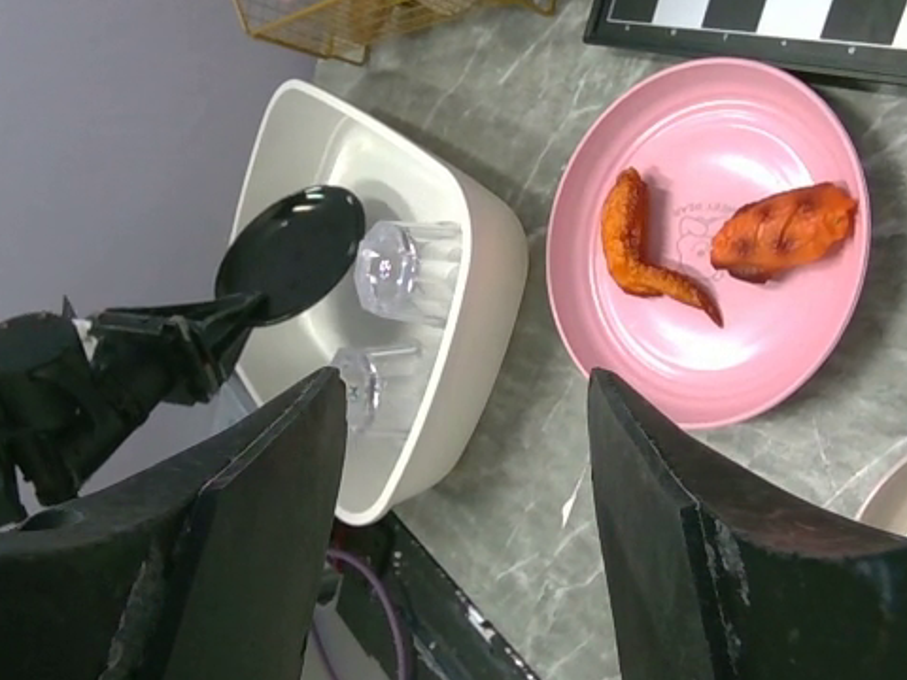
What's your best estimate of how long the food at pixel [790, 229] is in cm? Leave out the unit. 7.7
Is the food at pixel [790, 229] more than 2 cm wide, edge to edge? yes
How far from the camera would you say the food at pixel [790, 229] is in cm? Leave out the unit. 36.0
